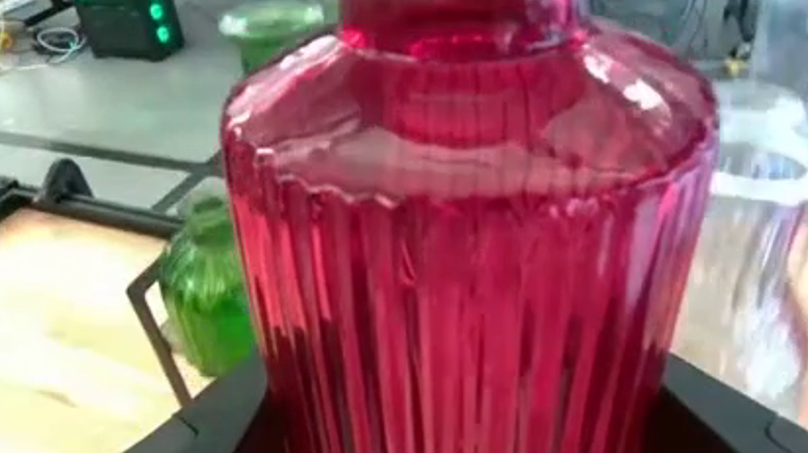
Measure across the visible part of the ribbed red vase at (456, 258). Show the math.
Real span: about 5.0 cm
Opposite edges: (242, 258), (689, 258)
Apparent span = 689 - 242 = 447 px
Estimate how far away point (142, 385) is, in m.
0.50
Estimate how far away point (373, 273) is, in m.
0.06
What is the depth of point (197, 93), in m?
2.94
